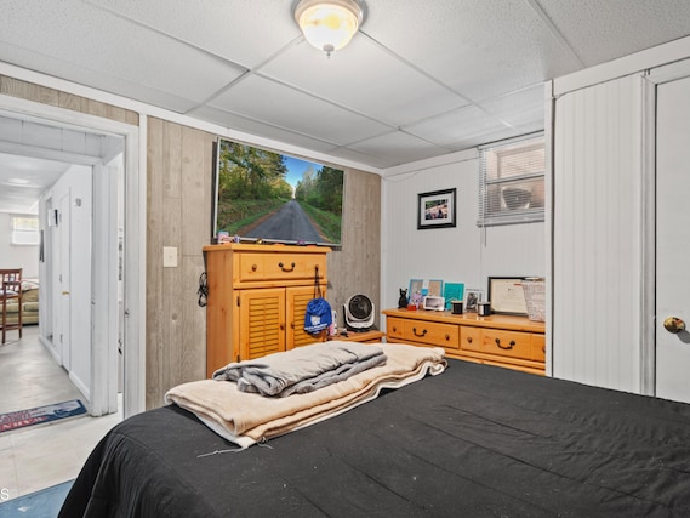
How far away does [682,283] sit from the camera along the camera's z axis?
193cm

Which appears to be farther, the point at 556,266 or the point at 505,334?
the point at 505,334

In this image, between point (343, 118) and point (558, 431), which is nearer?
point (558, 431)

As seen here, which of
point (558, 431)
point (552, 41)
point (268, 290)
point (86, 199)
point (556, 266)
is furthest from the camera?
point (86, 199)

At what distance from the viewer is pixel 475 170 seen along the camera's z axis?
3.68 meters

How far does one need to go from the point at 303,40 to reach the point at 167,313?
202 centimetres

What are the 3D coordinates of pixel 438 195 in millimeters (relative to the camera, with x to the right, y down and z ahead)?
(962, -646, 3978)

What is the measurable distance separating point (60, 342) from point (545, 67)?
5795 millimetres

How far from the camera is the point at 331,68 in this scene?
87.9 inches

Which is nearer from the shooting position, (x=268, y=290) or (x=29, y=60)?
(x=29, y=60)

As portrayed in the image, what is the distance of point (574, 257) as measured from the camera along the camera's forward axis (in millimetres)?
2287

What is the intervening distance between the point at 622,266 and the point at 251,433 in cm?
212

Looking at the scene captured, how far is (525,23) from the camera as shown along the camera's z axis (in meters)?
1.80

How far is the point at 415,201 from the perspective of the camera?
421 centimetres

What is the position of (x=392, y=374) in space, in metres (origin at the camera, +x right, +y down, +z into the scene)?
(0.18, 0.44, 1.49)

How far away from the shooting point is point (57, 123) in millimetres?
2435

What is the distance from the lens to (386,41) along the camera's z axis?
1.95 m

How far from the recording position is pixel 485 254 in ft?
11.8

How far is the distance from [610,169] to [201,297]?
2.84m

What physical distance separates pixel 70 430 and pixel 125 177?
1951 millimetres

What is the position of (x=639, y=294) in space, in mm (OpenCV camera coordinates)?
(1582, 189, 2043)

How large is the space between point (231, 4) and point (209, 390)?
5.14 ft

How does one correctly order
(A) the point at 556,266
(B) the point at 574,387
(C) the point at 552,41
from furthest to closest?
1. (A) the point at 556,266
2. (C) the point at 552,41
3. (B) the point at 574,387
